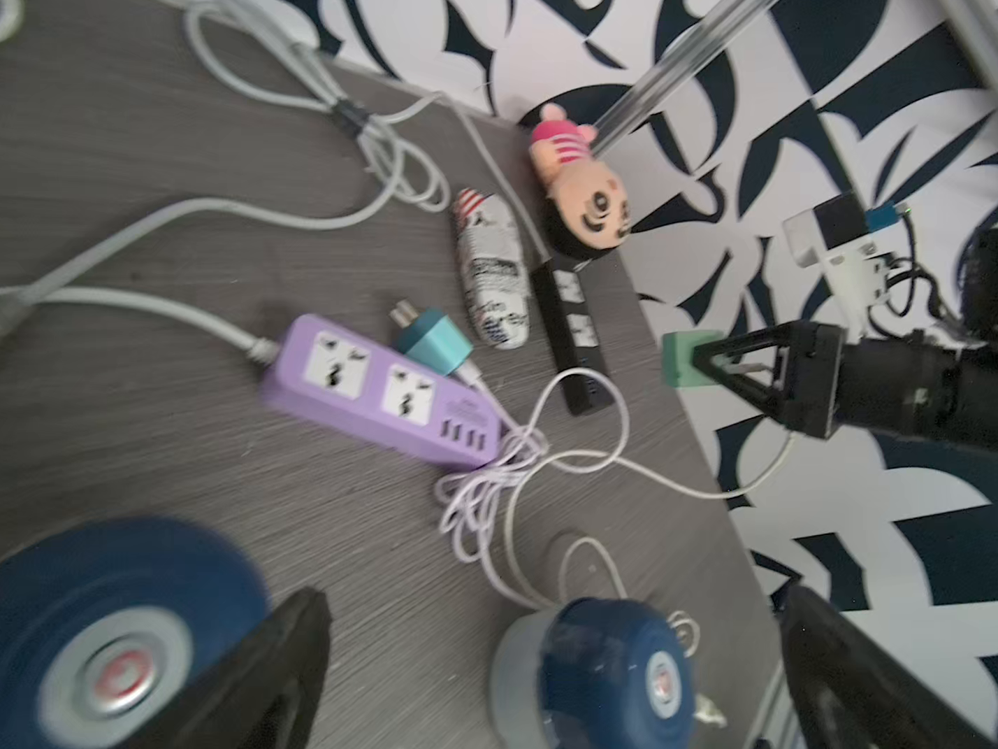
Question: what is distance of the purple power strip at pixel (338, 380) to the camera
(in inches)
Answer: Roughly 11.4 in.

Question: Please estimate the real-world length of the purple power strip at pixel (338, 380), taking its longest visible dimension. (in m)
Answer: 0.161 m or so.

